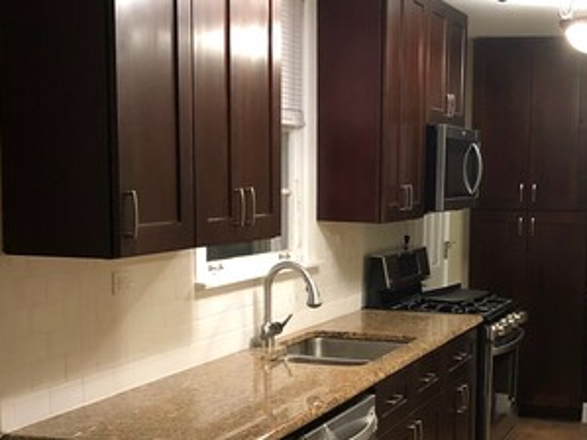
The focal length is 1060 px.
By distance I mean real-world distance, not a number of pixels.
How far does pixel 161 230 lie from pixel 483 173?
13.7ft

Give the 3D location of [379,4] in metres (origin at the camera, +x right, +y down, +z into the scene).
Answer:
(0.37, -0.91, 4.61)

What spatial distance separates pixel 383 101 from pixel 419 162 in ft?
1.85

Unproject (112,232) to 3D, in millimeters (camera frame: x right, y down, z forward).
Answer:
(-430, 34, 2635)

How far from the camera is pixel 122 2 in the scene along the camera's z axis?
8.71ft

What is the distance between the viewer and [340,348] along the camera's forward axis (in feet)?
14.4

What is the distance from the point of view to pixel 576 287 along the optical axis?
256 inches

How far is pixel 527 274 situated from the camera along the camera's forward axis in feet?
21.7

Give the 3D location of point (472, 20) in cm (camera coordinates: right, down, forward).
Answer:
(102, -113, 609)

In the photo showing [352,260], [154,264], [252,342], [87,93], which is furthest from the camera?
[352,260]

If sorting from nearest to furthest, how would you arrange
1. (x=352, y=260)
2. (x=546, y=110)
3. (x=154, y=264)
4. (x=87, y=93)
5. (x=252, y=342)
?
(x=87, y=93) → (x=154, y=264) → (x=252, y=342) → (x=352, y=260) → (x=546, y=110)

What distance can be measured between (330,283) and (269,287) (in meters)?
0.92

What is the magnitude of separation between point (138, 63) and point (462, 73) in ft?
11.0

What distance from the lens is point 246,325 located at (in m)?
4.07

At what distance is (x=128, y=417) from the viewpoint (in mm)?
2920

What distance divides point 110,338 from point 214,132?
68 cm

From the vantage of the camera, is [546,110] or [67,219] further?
[546,110]

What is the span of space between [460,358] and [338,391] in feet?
5.28

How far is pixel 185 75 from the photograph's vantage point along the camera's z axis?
2.96 m

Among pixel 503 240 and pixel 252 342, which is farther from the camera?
pixel 503 240

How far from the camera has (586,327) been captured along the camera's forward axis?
6480 millimetres

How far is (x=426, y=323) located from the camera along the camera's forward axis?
15.4 feet
